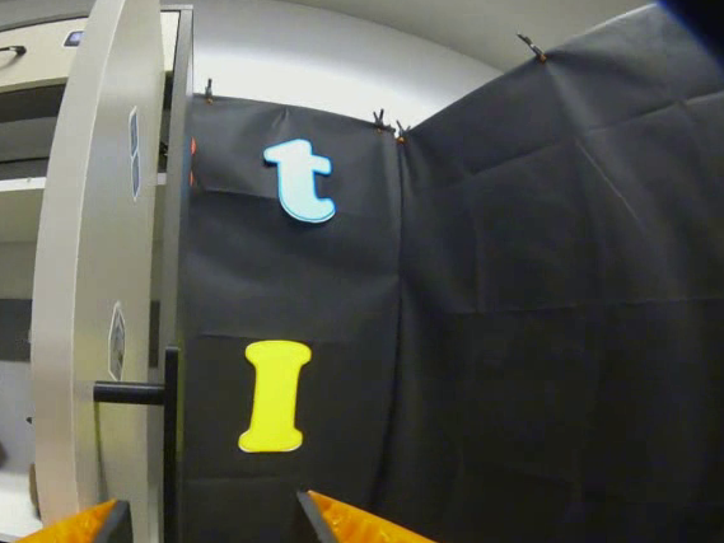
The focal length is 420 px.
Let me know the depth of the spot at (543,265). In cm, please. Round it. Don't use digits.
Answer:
Seventy-one centimetres
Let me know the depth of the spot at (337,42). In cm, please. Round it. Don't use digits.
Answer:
One hundred fifty-two centimetres
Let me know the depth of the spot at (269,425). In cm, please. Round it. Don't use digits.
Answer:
Eighty-five centimetres
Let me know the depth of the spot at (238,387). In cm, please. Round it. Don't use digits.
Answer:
Eighty-four centimetres
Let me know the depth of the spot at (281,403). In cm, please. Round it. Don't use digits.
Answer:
Eighty-seven centimetres
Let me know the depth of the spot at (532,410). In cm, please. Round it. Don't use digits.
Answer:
Sixty-five centimetres
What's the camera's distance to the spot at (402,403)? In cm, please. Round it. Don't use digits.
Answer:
Ninety-five centimetres
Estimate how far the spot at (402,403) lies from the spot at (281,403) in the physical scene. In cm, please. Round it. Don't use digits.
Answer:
Thirty centimetres
